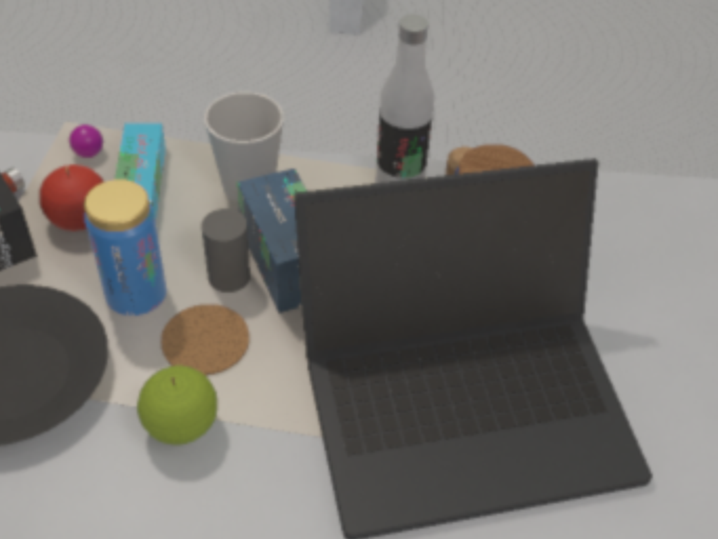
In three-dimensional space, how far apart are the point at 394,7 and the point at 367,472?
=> about 1.990 metres
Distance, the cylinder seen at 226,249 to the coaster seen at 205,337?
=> about 0.094 metres
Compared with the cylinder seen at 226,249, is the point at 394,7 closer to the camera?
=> no
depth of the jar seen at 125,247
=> about 0.973 metres
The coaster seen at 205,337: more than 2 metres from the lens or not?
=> no
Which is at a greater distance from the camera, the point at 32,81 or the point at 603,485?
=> the point at 32,81
